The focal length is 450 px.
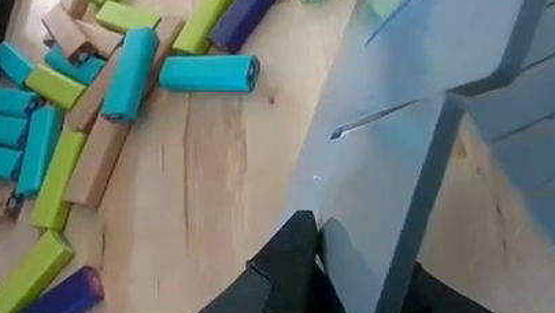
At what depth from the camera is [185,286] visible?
266 millimetres

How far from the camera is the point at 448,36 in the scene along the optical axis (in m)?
0.07

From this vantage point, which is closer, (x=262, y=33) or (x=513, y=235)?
(x=513, y=235)

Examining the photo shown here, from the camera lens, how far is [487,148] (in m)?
0.24

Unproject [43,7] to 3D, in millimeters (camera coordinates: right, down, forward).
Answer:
(-246, -156, 458)

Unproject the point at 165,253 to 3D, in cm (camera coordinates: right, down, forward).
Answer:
(-7.1, 6.1, 28.1)

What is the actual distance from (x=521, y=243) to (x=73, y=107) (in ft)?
1.07

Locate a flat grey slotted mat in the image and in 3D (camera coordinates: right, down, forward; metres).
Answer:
(544,81), at (0.149, -0.042, 0.247)

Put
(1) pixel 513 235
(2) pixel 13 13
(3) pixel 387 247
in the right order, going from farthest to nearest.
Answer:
(2) pixel 13 13, (1) pixel 513 235, (3) pixel 387 247

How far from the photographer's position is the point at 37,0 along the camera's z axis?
46.6cm

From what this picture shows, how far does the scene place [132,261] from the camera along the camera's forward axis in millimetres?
286

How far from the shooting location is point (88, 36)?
37.6cm

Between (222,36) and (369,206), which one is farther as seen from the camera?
(222,36)

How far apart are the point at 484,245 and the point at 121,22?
0.33 m

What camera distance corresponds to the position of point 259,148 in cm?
29.1

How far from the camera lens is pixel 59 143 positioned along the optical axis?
34.2 cm

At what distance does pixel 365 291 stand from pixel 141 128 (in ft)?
0.96

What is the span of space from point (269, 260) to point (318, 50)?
25.3cm
